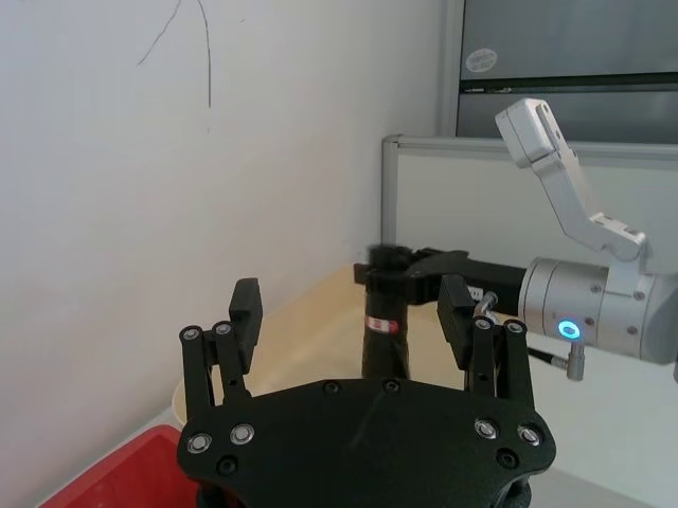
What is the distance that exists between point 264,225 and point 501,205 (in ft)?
1.530

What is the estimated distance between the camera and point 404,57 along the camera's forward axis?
2.905 ft

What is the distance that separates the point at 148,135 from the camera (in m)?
0.414

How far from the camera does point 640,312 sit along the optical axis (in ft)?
0.850

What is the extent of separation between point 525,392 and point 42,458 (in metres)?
0.419

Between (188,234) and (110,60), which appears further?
(188,234)

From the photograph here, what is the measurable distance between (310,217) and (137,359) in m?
0.352

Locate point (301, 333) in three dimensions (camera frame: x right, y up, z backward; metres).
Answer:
(-0.051, -0.108, -0.578)

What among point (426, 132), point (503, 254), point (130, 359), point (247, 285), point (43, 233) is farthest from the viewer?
point (426, 132)

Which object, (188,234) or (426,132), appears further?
(426,132)

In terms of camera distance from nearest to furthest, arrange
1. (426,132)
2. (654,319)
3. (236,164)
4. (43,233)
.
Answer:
1. (654,319)
2. (43,233)
3. (236,164)
4. (426,132)

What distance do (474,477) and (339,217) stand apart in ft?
2.274

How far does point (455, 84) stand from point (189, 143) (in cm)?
86.5

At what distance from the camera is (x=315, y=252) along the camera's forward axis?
0.728 meters

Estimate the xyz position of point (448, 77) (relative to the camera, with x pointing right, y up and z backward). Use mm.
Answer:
(289, 466, -1084)

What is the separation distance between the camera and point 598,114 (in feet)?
3.162

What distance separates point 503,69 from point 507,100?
2.96 inches

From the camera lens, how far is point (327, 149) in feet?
2.300

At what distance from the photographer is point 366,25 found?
72.4 cm

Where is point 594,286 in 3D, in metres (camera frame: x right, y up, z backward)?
(0.173, -0.021, -0.278)

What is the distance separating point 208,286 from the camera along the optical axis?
52.1 centimetres

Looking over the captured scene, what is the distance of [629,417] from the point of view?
526 millimetres

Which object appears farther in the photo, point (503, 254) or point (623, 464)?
point (503, 254)
